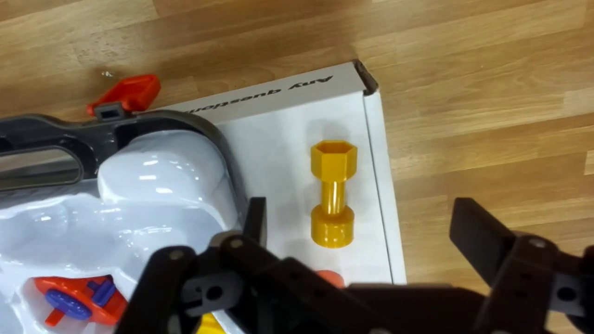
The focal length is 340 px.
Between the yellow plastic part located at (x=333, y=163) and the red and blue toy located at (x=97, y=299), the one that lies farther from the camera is the red and blue toy.
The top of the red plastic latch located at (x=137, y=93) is 0.154 meters above the work surface.
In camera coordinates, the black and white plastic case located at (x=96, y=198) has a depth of 0.204 meters.
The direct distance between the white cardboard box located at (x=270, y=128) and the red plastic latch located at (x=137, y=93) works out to 0.082 meters.
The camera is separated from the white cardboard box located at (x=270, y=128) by 0.225 meters.
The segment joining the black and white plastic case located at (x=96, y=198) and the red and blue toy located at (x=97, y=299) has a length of 0.087 meters.
